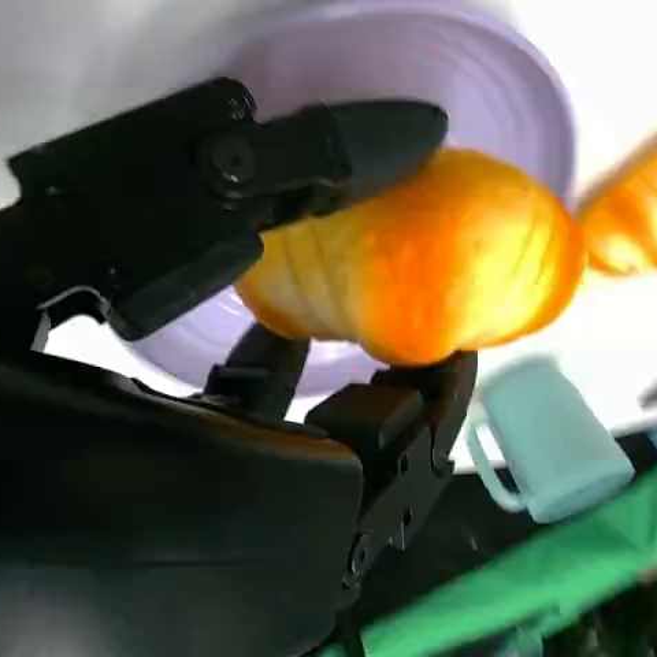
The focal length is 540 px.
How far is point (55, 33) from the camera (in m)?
0.143
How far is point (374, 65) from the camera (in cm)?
17.5
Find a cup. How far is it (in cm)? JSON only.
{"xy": [567, 461], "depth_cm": 37.1}
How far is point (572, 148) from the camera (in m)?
0.217
